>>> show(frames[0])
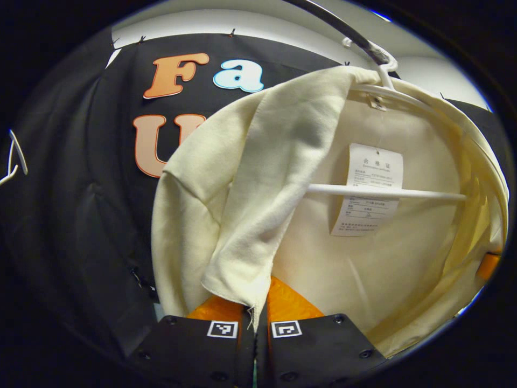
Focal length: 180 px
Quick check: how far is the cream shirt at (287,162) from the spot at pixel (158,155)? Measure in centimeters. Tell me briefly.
Straight line: 73.6 centimetres.

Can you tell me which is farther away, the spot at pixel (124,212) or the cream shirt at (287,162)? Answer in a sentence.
The spot at pixel (124,212) sits farther back.

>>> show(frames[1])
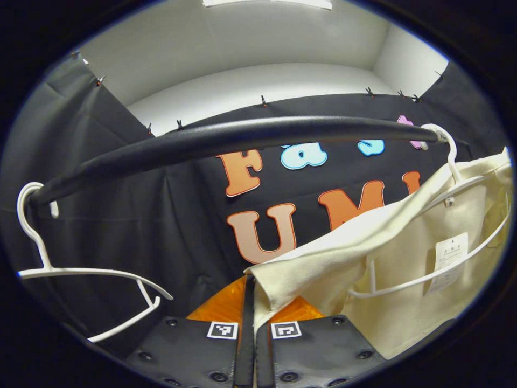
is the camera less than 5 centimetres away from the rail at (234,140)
nope

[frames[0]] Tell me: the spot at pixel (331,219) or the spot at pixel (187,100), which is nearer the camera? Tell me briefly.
Looks like the spot at pixel (331,219).

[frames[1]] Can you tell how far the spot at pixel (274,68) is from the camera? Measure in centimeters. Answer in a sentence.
I'd estimate 108.5 centimetres.

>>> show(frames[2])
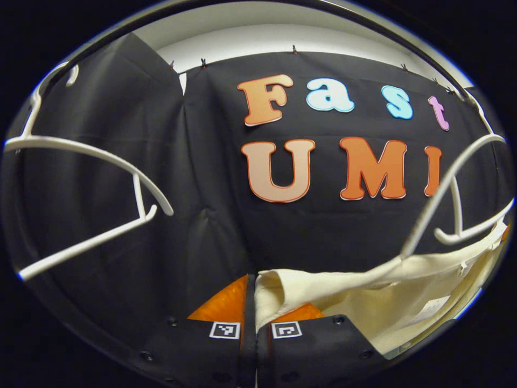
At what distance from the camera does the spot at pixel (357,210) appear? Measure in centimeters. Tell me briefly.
Approximately 72.7 centimetres.

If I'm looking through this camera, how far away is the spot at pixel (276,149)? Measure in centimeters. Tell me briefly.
Approximately 77.1 centimetres.

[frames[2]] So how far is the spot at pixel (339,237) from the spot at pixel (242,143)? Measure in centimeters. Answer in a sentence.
I'd say 71.4 centimetres.

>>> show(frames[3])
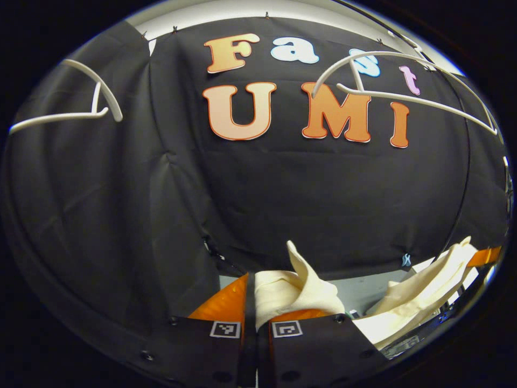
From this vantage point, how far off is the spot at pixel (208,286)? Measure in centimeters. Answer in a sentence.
The depth is 100.5 centimetres.

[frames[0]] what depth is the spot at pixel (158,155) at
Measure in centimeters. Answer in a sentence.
It's 64.6 centimetres away.

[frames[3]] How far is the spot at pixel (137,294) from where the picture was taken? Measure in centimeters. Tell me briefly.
Looks like 46.4 centimetres.

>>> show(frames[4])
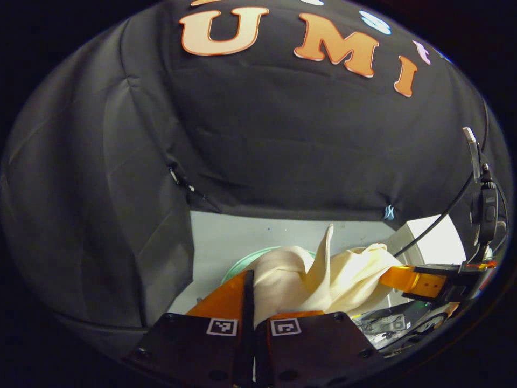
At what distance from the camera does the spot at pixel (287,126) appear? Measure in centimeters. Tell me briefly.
Estimated at 69.0 centimetres.

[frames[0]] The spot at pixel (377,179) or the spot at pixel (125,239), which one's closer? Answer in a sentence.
It looks like the spot at pixel (377,179) is nearer.

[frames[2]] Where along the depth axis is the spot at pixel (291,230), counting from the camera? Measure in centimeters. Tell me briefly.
82.5 centimetres, roughly.

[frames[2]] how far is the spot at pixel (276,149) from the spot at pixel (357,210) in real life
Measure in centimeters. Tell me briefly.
Around 50.9 centimetres.

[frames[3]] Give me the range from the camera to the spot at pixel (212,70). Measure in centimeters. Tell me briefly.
60.8 centimetres or so.

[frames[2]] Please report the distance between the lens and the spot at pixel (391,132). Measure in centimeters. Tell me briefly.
About 62.2 centimetres.

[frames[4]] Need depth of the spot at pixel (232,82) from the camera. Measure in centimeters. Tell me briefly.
52.8 centimetres or so.

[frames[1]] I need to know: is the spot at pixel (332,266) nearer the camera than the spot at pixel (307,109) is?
yep

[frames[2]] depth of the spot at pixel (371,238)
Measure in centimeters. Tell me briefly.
Maybe 72.5 centimetres.

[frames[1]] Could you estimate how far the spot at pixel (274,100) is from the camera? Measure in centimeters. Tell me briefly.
Estimated at 98.6 centimetres.

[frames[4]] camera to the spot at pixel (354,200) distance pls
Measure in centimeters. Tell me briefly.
Around 110.2 centimetres.

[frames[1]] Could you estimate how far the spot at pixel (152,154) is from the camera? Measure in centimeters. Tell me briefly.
Close to 8.0 centimetres.

